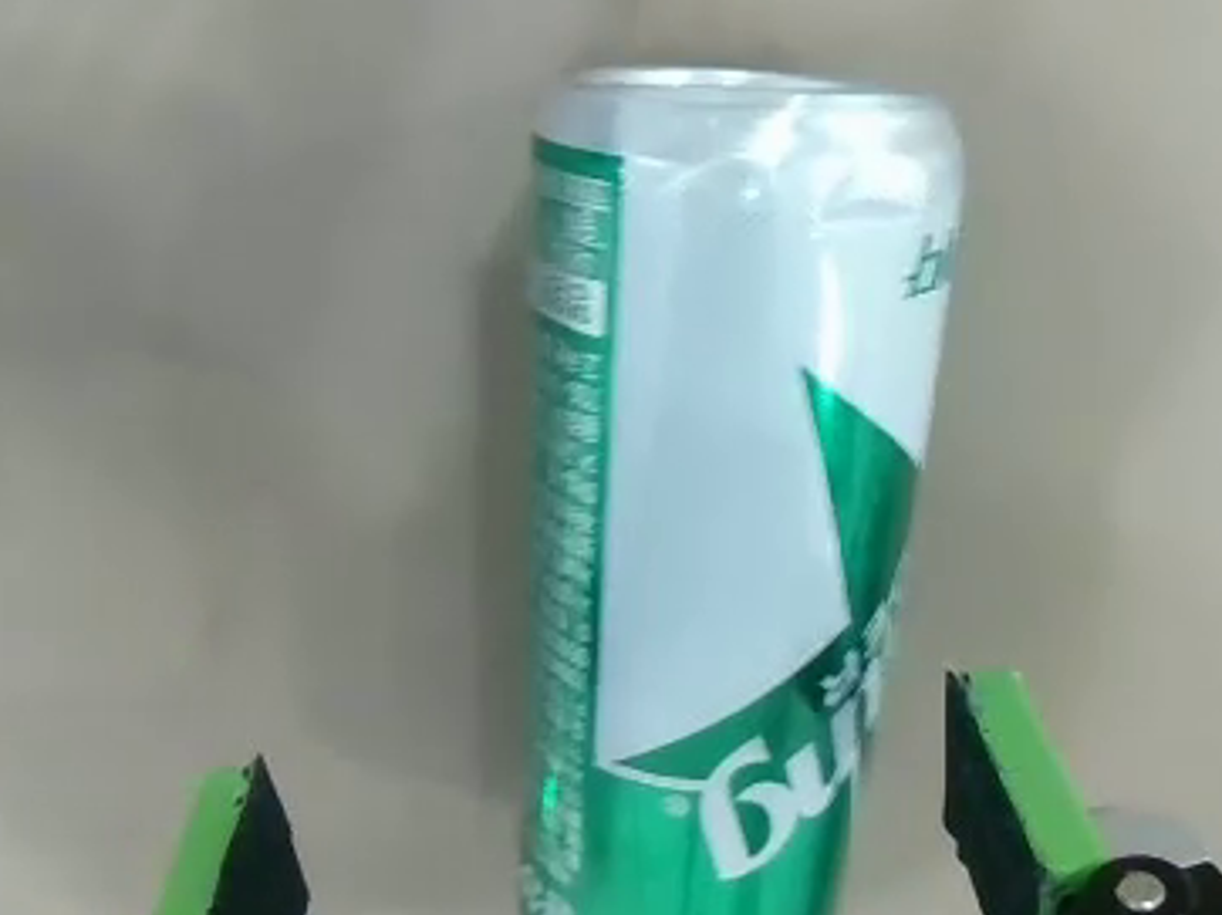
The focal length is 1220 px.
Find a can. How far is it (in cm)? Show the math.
Position in the image: (737, 568)
Edge pixels: (531, 541), (902, 556)
Size in pixels = sqrt((902 - 531)^2 + (556 - 541)^2) = 371 px
True size: about 4.8 cm
Distance from the camera = focal length * true size / size in pixels = 1220 * 4.8 / 371 = 15.8 cm
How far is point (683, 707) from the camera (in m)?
0.153
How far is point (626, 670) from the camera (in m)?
0.155
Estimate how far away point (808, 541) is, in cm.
14.7
